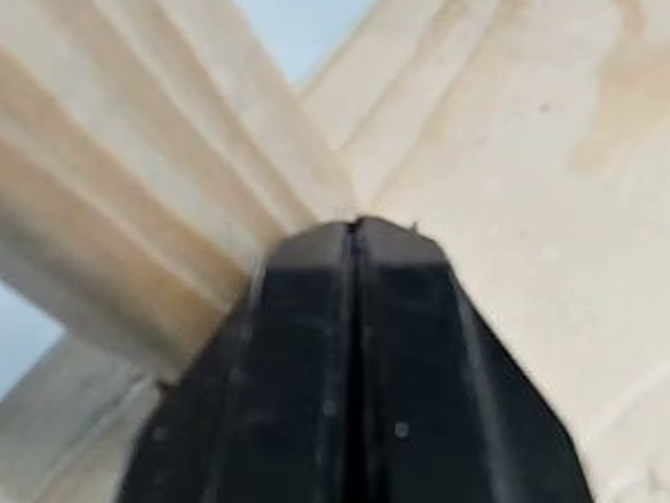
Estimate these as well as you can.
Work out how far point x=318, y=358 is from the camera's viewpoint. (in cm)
6.7
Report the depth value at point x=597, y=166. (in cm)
11.3
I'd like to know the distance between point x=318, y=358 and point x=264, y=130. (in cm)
3.9
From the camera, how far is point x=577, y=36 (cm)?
13.2
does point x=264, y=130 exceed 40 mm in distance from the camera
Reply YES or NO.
YES
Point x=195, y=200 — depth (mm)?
84
